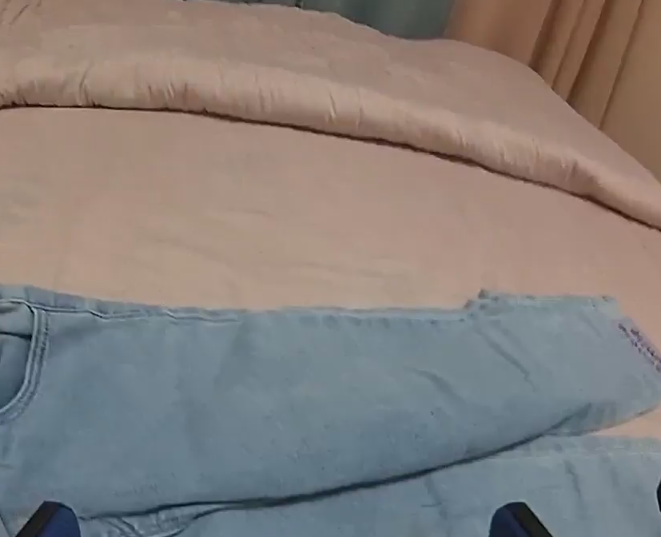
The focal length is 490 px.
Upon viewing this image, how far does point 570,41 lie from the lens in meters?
1.400

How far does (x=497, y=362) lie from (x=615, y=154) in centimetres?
85.1

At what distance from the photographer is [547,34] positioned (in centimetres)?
140.7

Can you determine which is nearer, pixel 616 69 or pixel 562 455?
pixel 562 455

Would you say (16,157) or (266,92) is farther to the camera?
(266,92)

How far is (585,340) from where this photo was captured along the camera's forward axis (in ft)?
1.399

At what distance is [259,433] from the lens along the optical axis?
9.68 inches

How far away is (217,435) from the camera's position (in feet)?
0.792

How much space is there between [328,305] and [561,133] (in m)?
0.739

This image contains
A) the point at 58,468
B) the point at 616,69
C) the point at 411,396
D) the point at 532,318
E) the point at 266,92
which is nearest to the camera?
the point at 58,468

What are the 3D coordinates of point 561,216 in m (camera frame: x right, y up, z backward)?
(0.349, 0.092, -0.696)

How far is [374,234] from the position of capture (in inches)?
19.24

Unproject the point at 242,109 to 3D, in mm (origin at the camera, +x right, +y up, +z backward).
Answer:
(-116, 224, -654)

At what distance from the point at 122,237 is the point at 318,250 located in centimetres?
17.0

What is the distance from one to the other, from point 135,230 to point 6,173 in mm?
201

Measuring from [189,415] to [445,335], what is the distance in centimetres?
19.7

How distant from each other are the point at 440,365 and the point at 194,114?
1.679 ft

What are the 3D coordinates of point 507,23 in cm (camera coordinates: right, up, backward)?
(55.5, 79.9, -136.2)

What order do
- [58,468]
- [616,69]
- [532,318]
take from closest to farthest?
[58,468], [532,318], [616,69]

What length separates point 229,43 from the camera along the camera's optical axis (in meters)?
0.827

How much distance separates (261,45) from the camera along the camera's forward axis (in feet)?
2.899

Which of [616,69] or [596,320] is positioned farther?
[616,69]

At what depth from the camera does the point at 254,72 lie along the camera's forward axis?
2.179 feet
